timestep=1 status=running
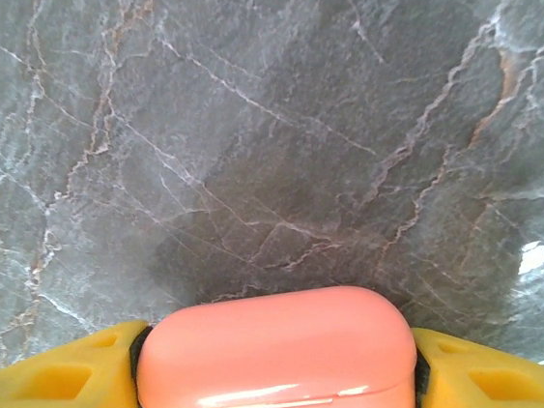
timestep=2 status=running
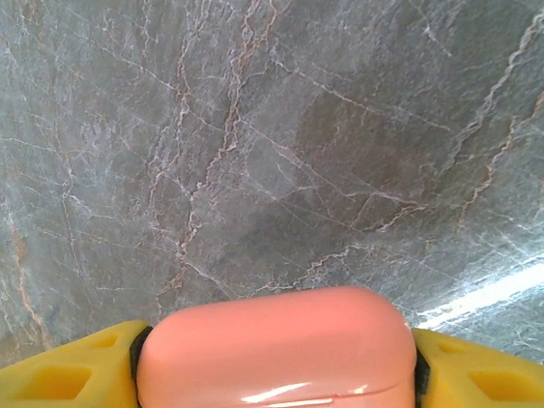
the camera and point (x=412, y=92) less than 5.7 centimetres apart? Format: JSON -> {"answer": false}
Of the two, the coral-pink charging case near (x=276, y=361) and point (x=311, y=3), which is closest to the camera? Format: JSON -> {"answer": "coral-pink charging case near (x=276, y=361)"}
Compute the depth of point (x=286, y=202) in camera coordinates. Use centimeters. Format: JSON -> {"answer_cm": 12.4}
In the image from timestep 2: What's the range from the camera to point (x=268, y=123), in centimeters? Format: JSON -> {"answer_cm": 11.3}
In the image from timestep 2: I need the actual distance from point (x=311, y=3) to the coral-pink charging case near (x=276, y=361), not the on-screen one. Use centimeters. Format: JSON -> {"answer_cm": 8.3}
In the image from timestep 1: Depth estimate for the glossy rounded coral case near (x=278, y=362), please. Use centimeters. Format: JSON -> {"answer_cm": 7.1}
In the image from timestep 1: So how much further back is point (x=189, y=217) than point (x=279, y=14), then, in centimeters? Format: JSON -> {"answer_cm": 2.4}
